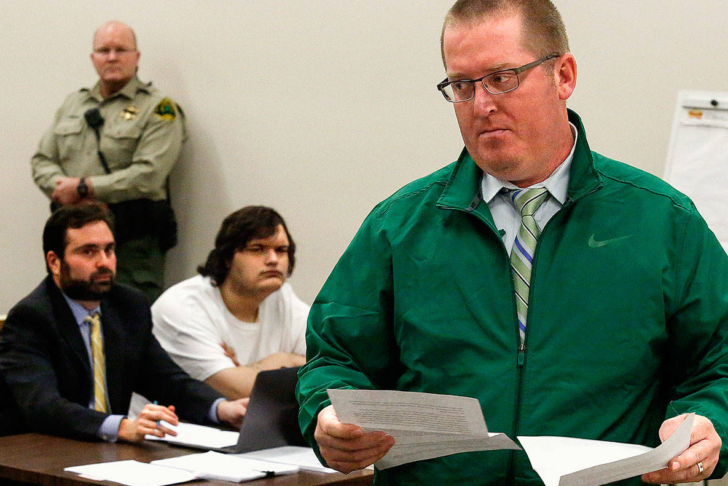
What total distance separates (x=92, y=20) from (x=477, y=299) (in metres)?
9.88

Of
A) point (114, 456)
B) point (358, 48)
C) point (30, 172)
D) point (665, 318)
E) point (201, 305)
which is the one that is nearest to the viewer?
point (665, 318)

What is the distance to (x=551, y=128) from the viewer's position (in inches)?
120

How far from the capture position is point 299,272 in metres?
10.9

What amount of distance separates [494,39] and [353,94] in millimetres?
7503

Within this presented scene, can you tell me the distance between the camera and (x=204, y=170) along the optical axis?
38.7 feet

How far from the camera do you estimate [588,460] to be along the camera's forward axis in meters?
2.49

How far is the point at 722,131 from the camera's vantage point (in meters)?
6.67

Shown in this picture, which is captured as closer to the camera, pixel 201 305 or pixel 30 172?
pixel 201 305

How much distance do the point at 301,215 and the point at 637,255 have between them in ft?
26.4

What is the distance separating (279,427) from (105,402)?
3.46ft

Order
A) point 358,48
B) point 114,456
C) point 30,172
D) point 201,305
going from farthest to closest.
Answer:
point 30,172 → point 358,48 → point 201,305 → point 114,456

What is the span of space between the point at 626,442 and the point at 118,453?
2.72 m

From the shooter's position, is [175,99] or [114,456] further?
[175,99]

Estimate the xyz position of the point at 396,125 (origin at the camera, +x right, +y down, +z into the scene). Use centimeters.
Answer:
(17, -61, 1008)

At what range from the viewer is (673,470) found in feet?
8.07

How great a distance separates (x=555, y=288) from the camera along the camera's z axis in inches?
115

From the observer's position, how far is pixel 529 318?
290 cm

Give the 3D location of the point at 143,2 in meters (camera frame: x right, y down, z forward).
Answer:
(-1.37, -1.49, 12.05)

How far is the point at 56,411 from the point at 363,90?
15.9 ft

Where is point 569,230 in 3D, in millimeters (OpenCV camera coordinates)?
(316, -19, 2977)

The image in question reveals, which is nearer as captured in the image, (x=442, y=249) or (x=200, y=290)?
(x=442, y=249)

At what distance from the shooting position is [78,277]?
646 cm
